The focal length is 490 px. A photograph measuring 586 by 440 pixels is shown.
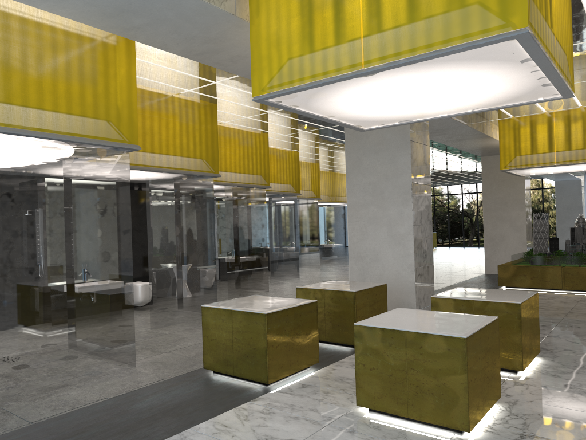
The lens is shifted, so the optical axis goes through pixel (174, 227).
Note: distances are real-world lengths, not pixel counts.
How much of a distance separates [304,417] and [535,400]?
10.5ft

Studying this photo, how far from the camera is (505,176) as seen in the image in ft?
71.5

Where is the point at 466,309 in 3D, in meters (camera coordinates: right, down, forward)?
(4.79, 1.35, 8.02)

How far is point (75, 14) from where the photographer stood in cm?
661

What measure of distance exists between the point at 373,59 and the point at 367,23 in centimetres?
42

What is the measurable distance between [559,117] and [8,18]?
17.2 meters

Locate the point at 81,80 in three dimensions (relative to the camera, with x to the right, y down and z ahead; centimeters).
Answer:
(-149, -237, 788)

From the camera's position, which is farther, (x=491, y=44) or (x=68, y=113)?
(x=68, y=113)

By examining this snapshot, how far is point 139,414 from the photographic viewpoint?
254 inches

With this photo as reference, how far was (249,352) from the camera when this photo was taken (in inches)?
293

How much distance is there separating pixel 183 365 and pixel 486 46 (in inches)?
254

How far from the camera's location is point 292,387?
7336 mm

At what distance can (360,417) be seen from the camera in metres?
6.13

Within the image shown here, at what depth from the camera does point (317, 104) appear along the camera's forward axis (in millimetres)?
6982

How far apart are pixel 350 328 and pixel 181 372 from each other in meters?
3.51

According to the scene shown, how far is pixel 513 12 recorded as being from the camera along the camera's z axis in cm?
452

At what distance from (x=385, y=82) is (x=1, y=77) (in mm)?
5135

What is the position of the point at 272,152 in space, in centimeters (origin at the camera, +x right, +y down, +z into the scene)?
(430, -328, 2128)

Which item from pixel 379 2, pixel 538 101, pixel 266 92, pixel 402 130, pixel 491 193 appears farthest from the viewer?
pixel 491 193

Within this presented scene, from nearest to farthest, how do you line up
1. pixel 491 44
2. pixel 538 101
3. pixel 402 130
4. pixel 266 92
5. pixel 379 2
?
pixel 491 44
pixel 379 2
pixel 266 92
pixel 538 101
pixel 402 130

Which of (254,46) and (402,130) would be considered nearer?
(254,46)

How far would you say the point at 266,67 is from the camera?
21.1 ft

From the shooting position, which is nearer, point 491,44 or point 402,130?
point 491,44
